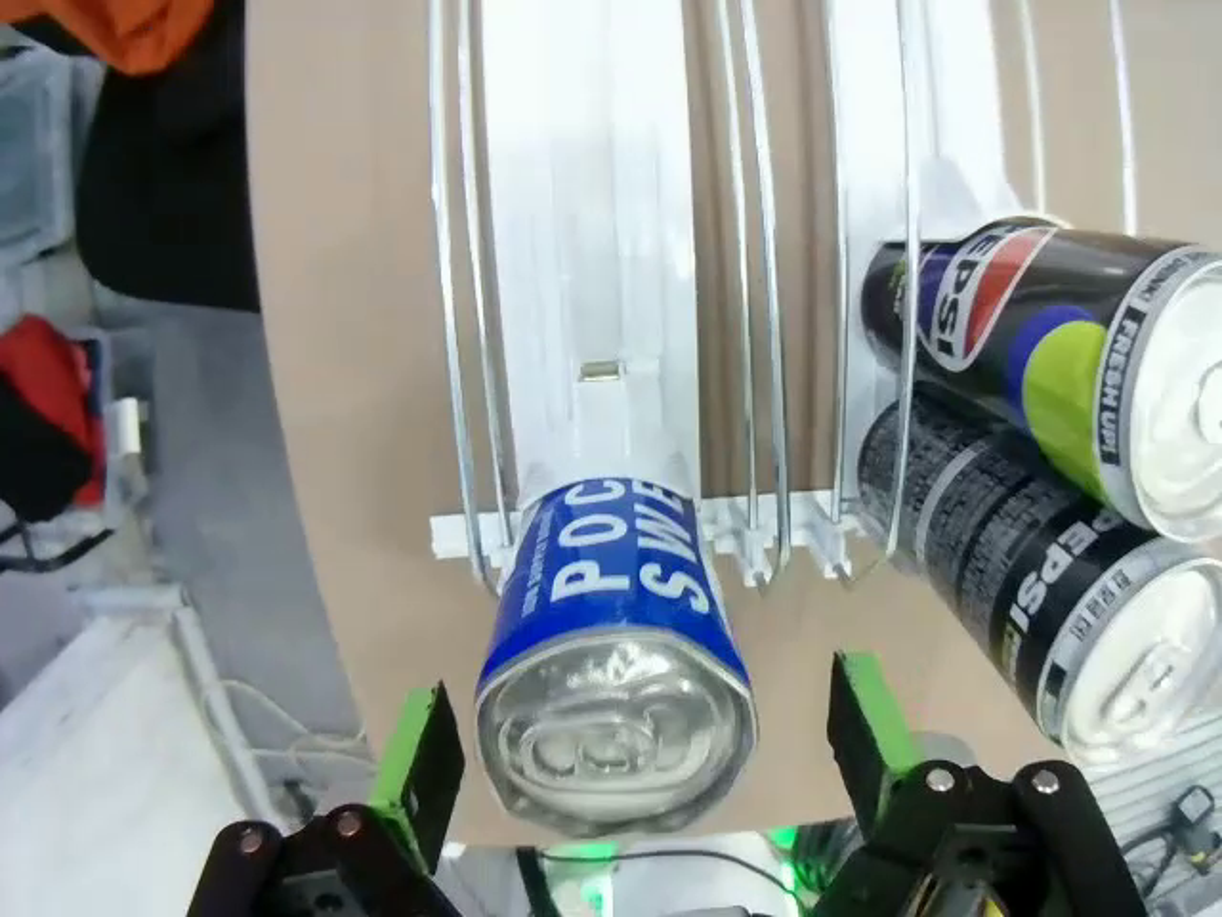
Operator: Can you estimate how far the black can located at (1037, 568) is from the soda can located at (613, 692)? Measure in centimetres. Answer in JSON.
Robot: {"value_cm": 9.5}
